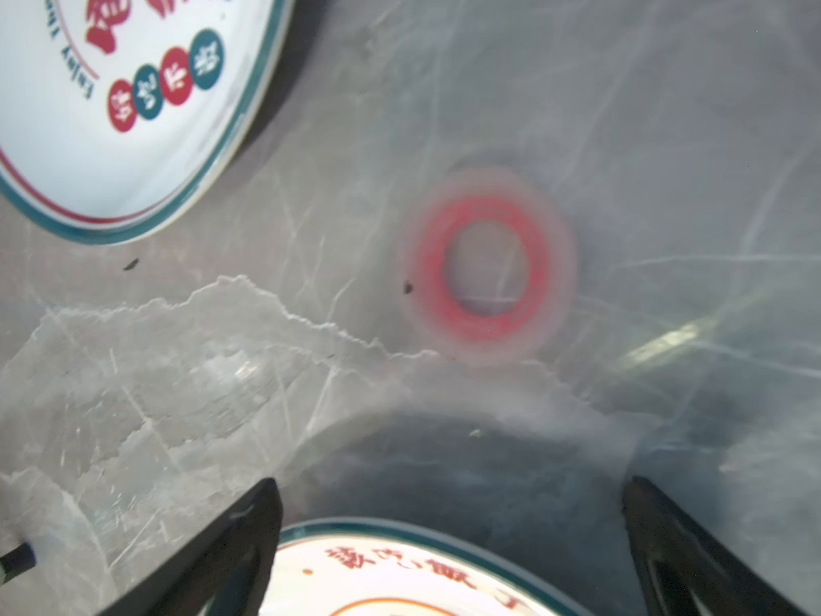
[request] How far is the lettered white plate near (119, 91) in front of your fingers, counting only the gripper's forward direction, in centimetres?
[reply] 9.8cm.
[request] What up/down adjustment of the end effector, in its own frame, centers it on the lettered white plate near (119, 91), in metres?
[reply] Up by 0.095m.
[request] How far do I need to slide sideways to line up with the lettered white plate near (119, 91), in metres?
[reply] Left by 0.131m.
